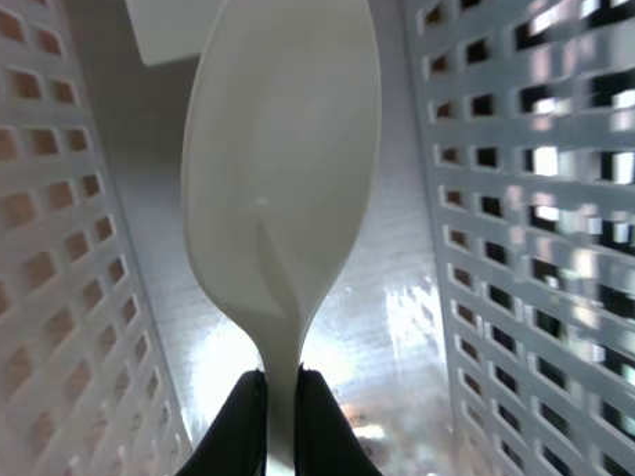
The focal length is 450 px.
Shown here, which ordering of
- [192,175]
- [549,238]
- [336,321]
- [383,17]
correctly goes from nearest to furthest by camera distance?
[192,175] < [549,238] < [383,17] < [336,321]

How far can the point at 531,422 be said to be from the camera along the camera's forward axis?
132 mm

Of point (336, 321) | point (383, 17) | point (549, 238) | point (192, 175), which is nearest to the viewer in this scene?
point (192, 175)

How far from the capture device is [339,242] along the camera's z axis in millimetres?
81

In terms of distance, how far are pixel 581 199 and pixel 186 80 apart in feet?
0.375

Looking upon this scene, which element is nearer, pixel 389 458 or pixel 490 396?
pixel 490 396

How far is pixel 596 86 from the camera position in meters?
0.086

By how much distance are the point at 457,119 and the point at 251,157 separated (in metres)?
0.084

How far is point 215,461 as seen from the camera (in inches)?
2.23

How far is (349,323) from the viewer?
0.558ft

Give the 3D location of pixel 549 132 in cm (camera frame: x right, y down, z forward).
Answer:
(5.0, -2.3, 10.1)

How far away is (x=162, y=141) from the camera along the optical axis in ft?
0.472

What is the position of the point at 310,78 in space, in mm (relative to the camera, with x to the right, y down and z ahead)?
(-1, -25, 71)

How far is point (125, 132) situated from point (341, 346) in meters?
0.108

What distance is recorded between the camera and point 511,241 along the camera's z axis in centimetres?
12.4

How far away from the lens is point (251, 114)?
72 mm

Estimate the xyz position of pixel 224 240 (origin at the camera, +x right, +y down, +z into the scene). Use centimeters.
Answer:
(-1.7, 0.0, 7.9)

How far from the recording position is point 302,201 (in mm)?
78

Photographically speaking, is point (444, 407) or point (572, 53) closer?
point (572, 53)

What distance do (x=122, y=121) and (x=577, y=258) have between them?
0.132 m

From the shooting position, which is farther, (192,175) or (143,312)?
(143,312)

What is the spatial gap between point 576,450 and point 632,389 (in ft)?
0.099

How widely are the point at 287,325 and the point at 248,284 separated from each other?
0.037 feet
